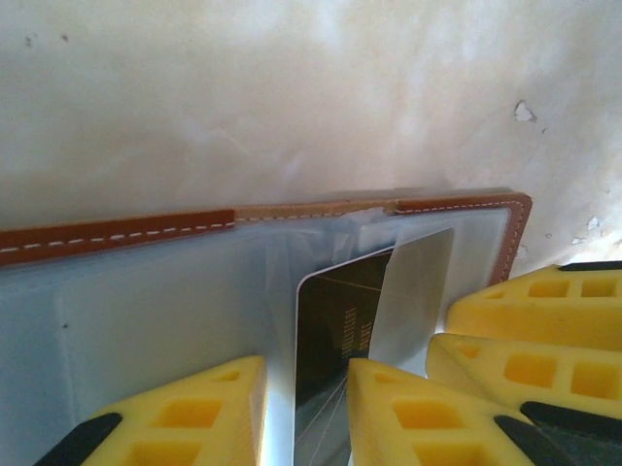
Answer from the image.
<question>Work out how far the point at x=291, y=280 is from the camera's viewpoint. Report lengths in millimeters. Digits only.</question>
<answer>88</answer>
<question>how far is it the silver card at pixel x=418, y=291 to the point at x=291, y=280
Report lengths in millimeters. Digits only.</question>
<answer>44</answer>
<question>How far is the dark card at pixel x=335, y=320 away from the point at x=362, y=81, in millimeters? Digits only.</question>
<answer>57</answer>
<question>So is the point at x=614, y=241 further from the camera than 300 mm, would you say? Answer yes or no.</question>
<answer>no</answer>
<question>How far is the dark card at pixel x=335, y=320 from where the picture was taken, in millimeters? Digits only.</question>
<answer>96</answer>
